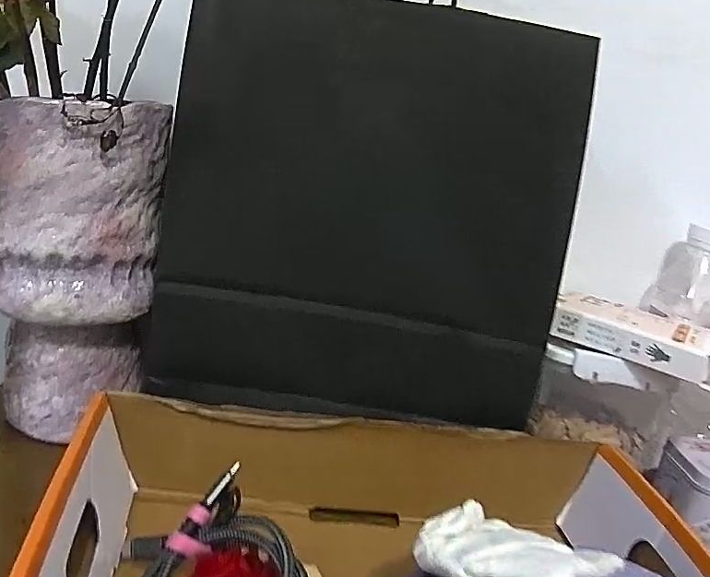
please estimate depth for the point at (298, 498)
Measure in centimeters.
41.1 cm
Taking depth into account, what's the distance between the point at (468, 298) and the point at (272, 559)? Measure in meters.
0.215 m
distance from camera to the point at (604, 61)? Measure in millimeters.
511 mm
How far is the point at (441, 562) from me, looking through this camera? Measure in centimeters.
27.4 cm
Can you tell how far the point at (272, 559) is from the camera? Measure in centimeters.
27.9 cm
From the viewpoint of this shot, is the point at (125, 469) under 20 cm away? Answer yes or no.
No
